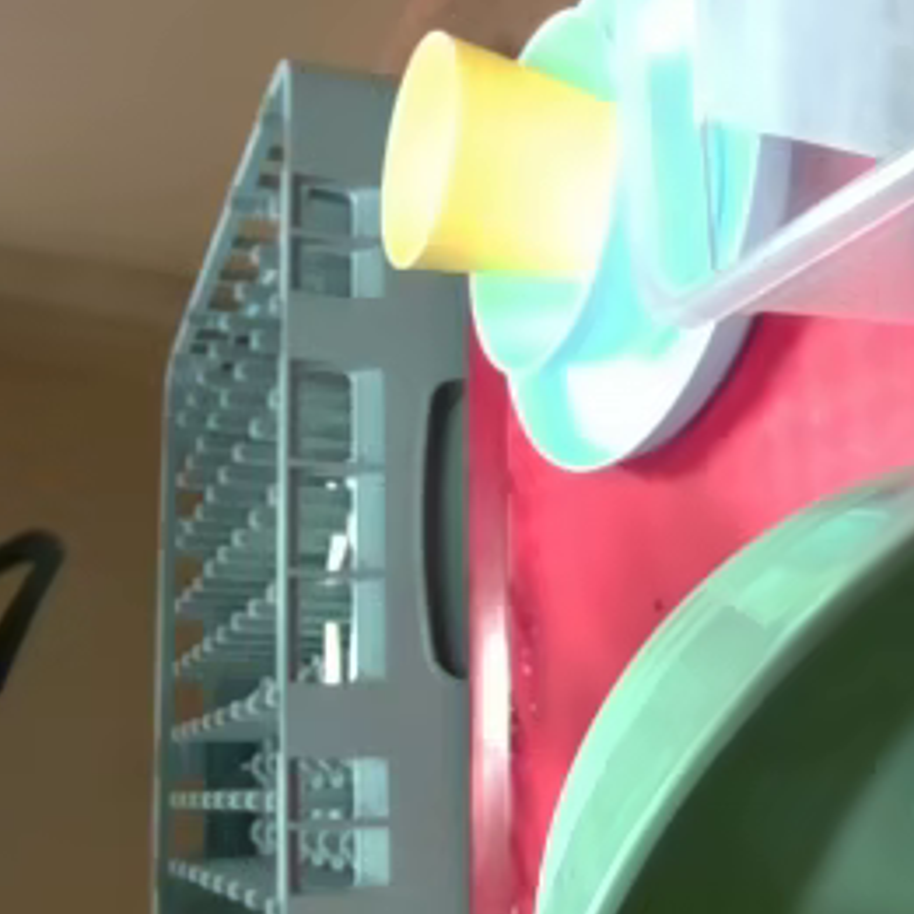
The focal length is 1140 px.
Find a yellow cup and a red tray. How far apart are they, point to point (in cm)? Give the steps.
Yellow cup: pixel (506, 134), depth ~ 34.9 cm
Red tray: pixel (597, 548), depth ~ 44.6 cm
Gap in the image plane ~ 12.6 cm
Depth gap = 44.6 - 34.9 = 9.7 cm
Total distance = sqrt(gap in the image plane**2 + depth gap**2) = sqrt(12.6**2 + 9.7**2) = 15.9 cm
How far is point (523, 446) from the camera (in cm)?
51.5
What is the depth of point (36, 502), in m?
1.049
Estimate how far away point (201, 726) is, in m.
0.812
